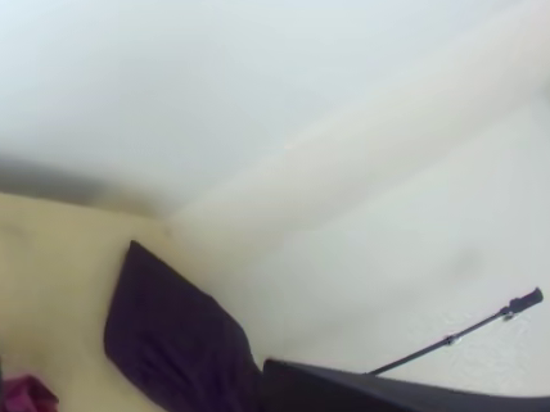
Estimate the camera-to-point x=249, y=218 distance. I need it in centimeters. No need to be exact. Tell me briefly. Estimated at 124 cm.
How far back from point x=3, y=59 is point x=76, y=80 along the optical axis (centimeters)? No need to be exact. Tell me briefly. The gap is 9 cm.
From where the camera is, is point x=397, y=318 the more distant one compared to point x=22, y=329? Yes.
